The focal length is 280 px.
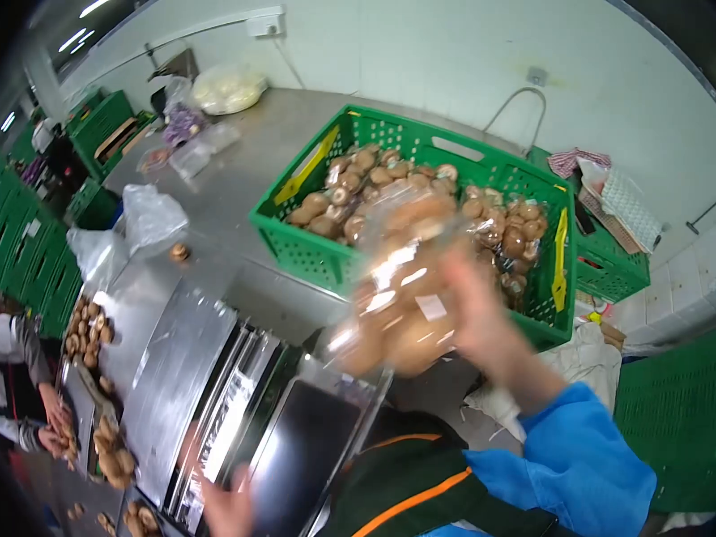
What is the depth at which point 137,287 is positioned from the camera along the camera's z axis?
0.696 metres

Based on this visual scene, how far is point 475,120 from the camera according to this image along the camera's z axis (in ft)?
2.950

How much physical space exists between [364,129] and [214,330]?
600 millimetres

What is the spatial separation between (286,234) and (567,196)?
640 mm

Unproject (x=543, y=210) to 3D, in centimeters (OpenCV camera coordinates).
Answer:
(47.0, -14.7, 57.2)

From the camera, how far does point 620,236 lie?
2.095 feet

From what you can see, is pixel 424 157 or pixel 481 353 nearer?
pixel 481 353

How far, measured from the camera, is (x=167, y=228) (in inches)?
28.65

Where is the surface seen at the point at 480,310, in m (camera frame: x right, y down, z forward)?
(0.122, 0.043, 0.253)

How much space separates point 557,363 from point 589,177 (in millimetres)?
959

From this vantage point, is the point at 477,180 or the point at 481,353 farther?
the point at 477,180

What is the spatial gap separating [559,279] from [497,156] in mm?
321

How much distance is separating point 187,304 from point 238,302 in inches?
7.34

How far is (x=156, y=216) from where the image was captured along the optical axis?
704mm

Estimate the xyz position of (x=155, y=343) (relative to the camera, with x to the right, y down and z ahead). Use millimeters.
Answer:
(-406, 150, 424)

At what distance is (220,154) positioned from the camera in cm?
85.5

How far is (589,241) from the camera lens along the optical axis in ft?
2.197

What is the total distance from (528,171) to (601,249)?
48.1 cm

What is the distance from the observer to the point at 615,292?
2.524 feet

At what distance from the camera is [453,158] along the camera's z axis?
26.23 inches
